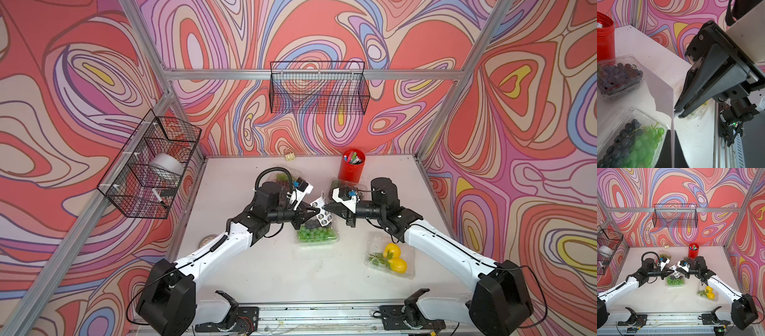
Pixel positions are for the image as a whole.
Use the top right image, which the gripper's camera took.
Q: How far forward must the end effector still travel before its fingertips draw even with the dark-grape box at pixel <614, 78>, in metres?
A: 0.198
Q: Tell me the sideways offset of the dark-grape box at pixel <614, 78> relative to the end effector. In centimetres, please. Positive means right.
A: -17.2
